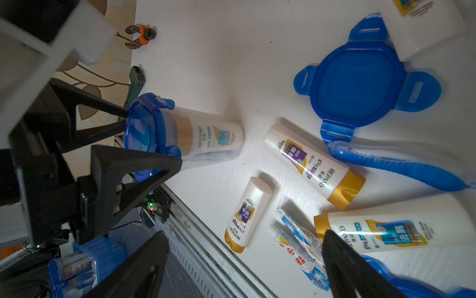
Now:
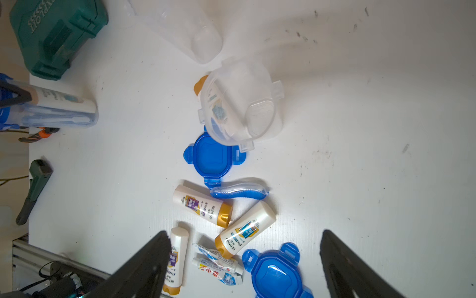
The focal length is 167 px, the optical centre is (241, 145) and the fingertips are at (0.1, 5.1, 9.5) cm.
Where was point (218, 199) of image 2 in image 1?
[340, 161]
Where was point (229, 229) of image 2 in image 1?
[351, 215]
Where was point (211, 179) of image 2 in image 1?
[337, 126]
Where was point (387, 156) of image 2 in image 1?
out of view
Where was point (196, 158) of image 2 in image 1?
[318, 87]
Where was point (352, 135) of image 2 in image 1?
out of view
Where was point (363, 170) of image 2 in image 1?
out of view
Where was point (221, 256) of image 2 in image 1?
[317, 243]
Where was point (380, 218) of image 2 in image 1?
out of view
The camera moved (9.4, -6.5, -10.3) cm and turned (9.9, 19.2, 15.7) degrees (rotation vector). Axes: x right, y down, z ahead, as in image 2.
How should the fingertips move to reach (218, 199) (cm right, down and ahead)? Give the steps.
Same point in image 1: (340, 161)
Lens distortion: small
Corrected for the turn = (340, 161) rotated by (-9.9, -19.2, -15.7) degrees = (281, 169)
Disparity in x = 281 − 218 = 63 px
Pixels from centre = 281 − 241 = 40 px
Depth = (focal length × move right − pixels from centre × move ahead) ÷ disparity = (167 × 9.4 − 40 × (-10.3)) ÷ 63 = (1569.8 − (-412)) ÷ 63 = 1981.8 ÷ 63 = 31.5 cm
Right of the camera ≈ -4.5 cm
Down from the camera ≈ 9.4 cm
From the fingertips = (right, down, depth) − fingertips = (-4.5, 9.4, 31.5) − (0.1, 5.1, 9.5) = (-4.6, 4.3, 22.0) cm
Between the fingers? no
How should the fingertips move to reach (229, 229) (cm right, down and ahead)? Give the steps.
Same point in image 1: (351, 215)
Lens distortion: small
Corrected for the turn = (351, 215) rotated by (-9.9, -19.2, -15.7) degrees = (304, 213)
Disparity in x = 304 − 229 = 75 px
Pixels from centre = 304 − 241 = 63 px
Depth = (focal length × move right − pixels from centre × move ahead) ÷ disparity = (167 × 9.4 − 63 × (-10.3)) ÷ 75 = (1569.8 − (-648.9)) ÷ 75 = 2218.7 ÷ 75 = 29.6 cm
Right of the camera ≈ -2.2 cm
Down from the camera ≈ 13.9 cm
From the fingertips = (right, down, depth) − fingertips = (-2.2, 13.9, 29.6) − (0.1, 5.1, 9.5) = (-2.3, 8.8, 20.1) cm
Between the fingers? no
